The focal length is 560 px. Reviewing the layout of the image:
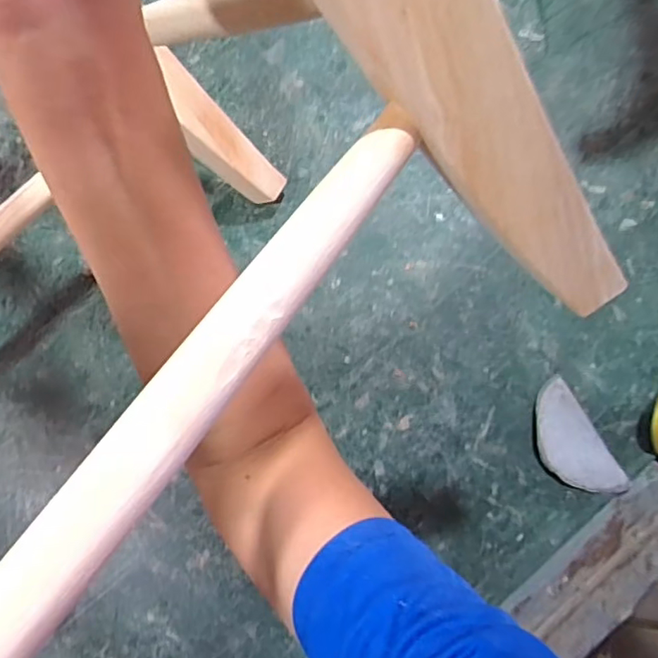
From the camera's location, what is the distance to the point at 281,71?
612 mm

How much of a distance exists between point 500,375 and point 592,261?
0.948ft

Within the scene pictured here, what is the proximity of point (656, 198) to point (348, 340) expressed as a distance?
350mm

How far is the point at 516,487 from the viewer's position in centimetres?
53.7

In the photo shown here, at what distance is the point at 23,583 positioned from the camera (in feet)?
0.53

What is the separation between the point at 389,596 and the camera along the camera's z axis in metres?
0.21

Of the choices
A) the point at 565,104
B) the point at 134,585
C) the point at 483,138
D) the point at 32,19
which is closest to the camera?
the point at 32,19

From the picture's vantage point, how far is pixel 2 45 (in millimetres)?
177

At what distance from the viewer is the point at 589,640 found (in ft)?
1.70

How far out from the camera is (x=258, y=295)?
0.619 ft

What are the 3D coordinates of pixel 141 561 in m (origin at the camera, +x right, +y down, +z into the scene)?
(-0.180, 0.223, 0.533)

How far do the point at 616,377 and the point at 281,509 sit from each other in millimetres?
423

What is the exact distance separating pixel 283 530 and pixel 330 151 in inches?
17.53

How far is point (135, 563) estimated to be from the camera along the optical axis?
1.750ft

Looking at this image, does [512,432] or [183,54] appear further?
[183,54]

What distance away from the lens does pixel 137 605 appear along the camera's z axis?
0.53 m

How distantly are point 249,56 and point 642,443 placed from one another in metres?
0.57

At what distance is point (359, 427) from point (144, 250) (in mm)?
360

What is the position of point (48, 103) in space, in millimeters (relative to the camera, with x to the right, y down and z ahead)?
(-96, -77, 191)

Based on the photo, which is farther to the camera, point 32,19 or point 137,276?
point 137,276

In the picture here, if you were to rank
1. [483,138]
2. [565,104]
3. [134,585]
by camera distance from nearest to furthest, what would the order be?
[483,138] → [134,585] → [565,104]

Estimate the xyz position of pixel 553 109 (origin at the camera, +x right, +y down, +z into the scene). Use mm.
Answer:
(237, -232, 590)
